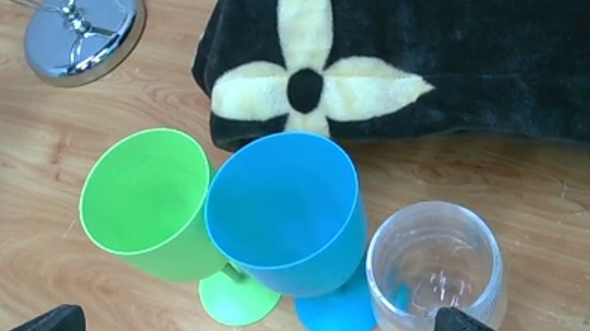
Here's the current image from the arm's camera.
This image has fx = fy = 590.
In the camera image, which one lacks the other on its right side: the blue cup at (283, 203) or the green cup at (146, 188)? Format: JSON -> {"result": "the blue cup"}
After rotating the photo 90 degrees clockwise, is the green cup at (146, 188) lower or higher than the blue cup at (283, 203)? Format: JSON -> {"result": "higher"}
